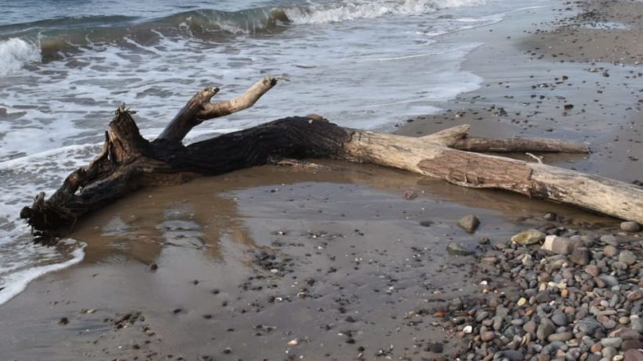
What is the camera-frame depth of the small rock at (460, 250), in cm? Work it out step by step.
Edges: (446, 246), (471, 254)
True size across the view: about 18.4 cm
Size in the image = sqrt((471 - 446)^2 + (254 - 246)^2) = 26 px
Focal length: about 660 px
Distance = focal length * true size / size in the image = 660 * 18.4 / 26 = 467.1 cm
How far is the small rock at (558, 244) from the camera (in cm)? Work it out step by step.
Edges: (543, 242), (572, 248)
True size across the view: about 20.1 cm
Size in the image = sqrt((572 - 543)^2 + (248 - 242)^2) = 30 px
Distance = focal length * true size / size in the image = 660 * 20.1 / 30 = 442.2 cm
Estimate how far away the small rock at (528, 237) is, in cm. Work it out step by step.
Edges: (511, 241), (545, 234)
True size across the view: about 24.6 cm
Size in the image = sqrt((545 - 511)^2 + (241 - 234)^2) = 35 px
Distance = focal length * true size / size in the image = 660 * 24.6 / 35 = 463.9 cm
